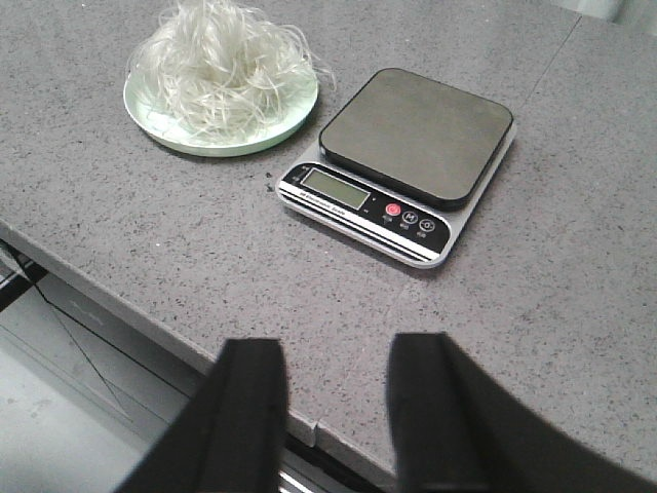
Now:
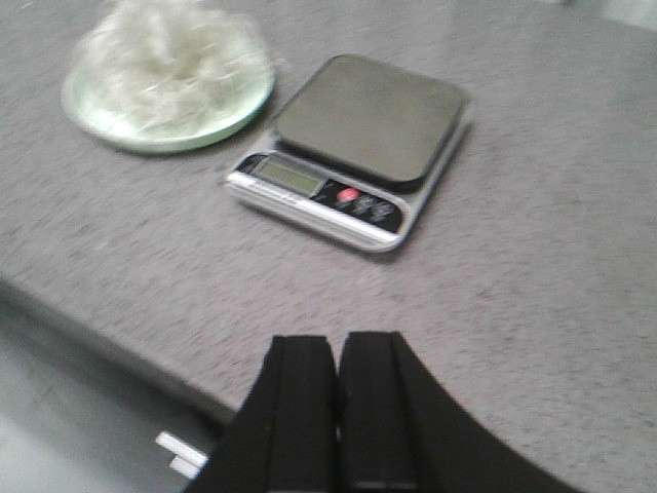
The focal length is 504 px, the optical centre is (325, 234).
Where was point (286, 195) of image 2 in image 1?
[332, 207]
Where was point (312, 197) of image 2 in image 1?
[356, 211]
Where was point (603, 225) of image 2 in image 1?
[645, 252]
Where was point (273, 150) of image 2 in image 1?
[319, 161]
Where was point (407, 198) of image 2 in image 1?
[450, 216]
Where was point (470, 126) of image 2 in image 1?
[514, 144]
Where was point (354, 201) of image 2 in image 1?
[397, 217]
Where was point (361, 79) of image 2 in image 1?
[409, 94]
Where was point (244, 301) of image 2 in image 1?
[290, 309]
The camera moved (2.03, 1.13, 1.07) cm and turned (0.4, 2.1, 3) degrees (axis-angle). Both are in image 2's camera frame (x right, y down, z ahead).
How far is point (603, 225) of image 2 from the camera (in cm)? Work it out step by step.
Same point in image 1: (645, 252)
Lens distortion: small
Corrected for the turn = (645, 252) rotated by (-0.4, -2.1, -3) degrees = (620, 239)
Parallax in x = 620 − 603 = 17 px
Pixels from centre = 620 − 325 = 295 px
Depth = (focal length × move right − pixels from centre × move ahead) / parallax = (504 × 2.03 − 295 × 1.07) / 17 = (1023.12 − 315.65) / 17 = 707.47 / 17 = 41.6 cm
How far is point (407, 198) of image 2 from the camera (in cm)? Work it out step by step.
Same point in image 1: (450, 216)
Lens distortion: small
Corrected for the turn = (450, 216) rotated by (-0.4, -2.1, -3) degrees = (430, 214)
Parallax in x = 430 − 407 = 23 px
Pixels from centre = 430 − 325 = 105 px
Depth = (focal length × move right − pixels from centre × move ahead) / parallax = (504 × 2.03 − 105 × 1.07) / 23 = (1023.12 − 112.35) / 23 = 910.77 / 23 = 39.6 cm
